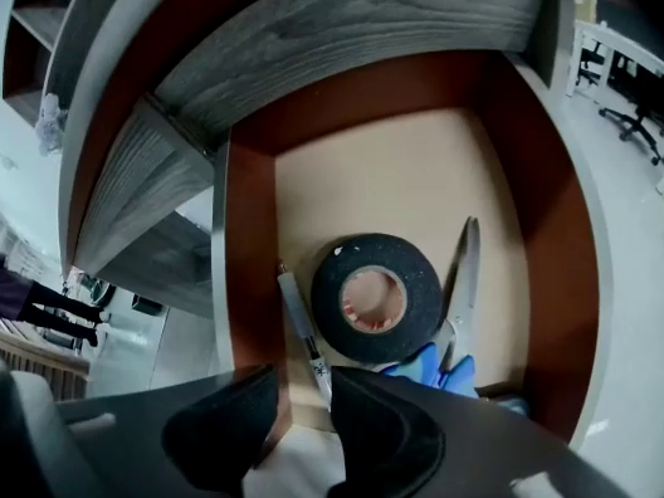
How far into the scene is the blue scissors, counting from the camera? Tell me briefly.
Depth: 83 mm.
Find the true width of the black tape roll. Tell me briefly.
Approximately 69 mm.
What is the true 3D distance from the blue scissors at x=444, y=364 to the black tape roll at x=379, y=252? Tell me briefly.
Around 71 mm, point to point.
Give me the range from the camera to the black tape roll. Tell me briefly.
Maybe 95 mm.
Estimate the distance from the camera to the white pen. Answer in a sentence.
I'd say 125 mm.
